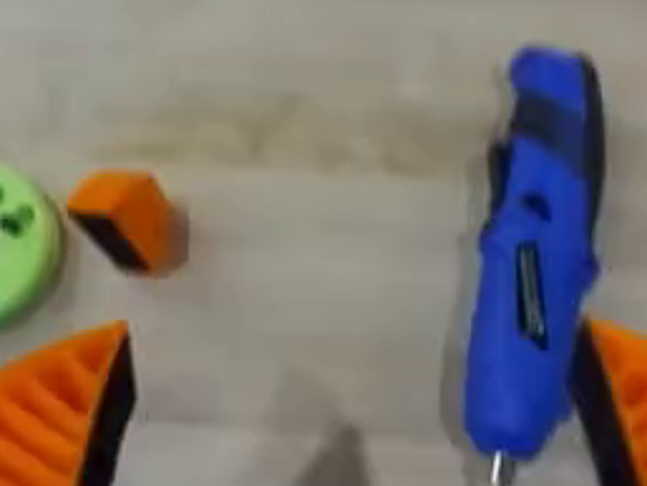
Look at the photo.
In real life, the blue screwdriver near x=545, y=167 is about 201 millimeters long.
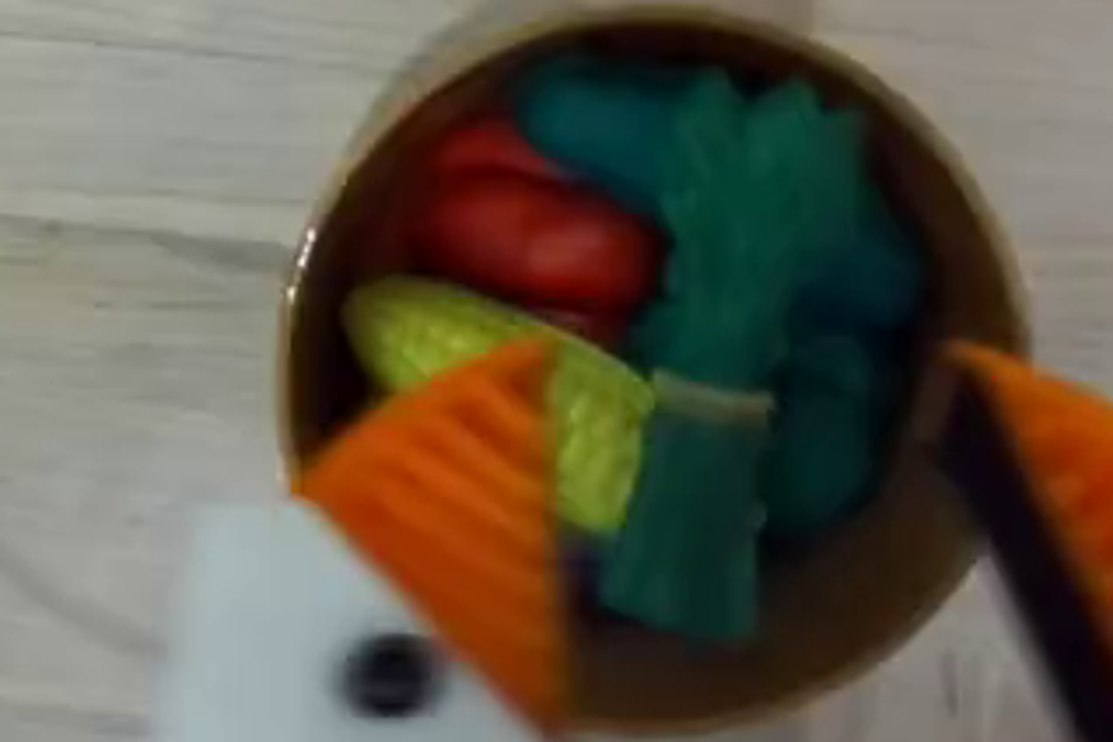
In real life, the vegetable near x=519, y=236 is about 54 millimeters long.
